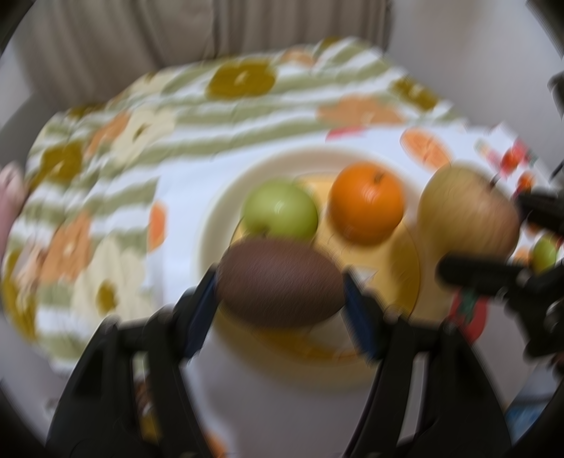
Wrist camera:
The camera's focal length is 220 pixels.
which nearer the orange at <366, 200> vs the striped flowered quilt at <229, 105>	the orange
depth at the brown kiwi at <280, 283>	86 mm
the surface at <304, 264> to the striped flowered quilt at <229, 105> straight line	667 mm
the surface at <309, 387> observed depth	93 mm
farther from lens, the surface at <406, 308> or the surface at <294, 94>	the surface at <294, 94>
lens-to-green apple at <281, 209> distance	135 mm
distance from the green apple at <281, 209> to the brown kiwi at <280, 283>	58 mm
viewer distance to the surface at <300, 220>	137 mm
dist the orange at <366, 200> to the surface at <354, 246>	46 mm
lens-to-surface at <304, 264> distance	93 mm
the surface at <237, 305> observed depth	85 mm
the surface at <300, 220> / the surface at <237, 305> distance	69 mm
